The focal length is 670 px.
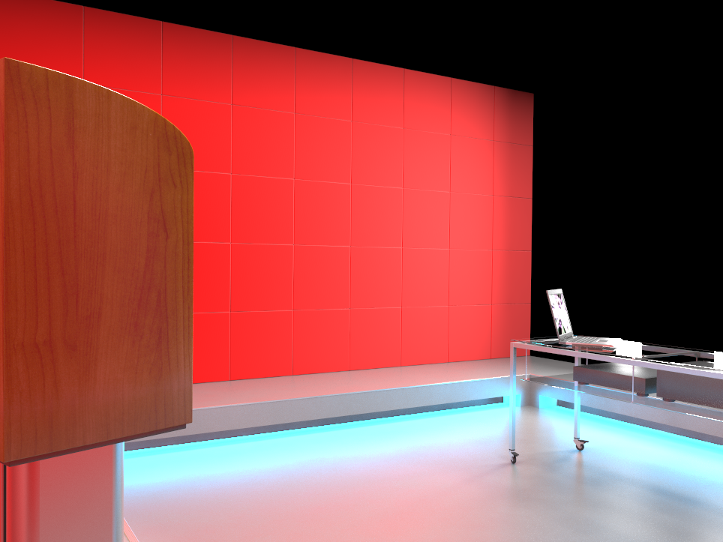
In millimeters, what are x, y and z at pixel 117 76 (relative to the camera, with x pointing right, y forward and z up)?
(-1612, 4395, 1287)

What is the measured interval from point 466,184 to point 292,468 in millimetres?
3256

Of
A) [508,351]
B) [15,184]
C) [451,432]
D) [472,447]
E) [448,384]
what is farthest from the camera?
[508,351]

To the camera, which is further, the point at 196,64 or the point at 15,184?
the point at 196,64

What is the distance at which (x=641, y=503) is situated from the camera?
10.2 feet

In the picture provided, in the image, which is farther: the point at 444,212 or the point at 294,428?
the point at 444,212

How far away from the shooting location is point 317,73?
16.9 ft

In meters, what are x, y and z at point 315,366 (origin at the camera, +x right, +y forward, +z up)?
(-0.36, 5.18, -0.74)

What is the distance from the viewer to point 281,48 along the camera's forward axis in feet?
16.4

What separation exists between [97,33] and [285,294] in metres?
2.19

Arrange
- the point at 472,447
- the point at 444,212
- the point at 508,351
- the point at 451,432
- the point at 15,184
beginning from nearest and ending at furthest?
1. the point at 15,184
2. the point at 472,447
3. the point at 451,432
4. the point at 444,212
5. the point at 508,351

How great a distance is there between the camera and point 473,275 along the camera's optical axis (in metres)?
5.99

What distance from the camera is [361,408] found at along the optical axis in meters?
4.46

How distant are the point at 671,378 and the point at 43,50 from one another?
4.05 metres

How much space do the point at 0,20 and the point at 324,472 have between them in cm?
331

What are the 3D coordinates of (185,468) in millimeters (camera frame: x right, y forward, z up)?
(-939, 3542, -1058)

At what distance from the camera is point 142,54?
14.7 ft

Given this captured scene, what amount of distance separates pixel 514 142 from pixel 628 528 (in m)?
4.14

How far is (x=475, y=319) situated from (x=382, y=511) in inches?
128

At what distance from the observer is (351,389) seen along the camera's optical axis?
453cm

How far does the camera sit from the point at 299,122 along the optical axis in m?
5.08

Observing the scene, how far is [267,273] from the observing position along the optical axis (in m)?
4.96

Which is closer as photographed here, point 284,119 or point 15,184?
point 15,184
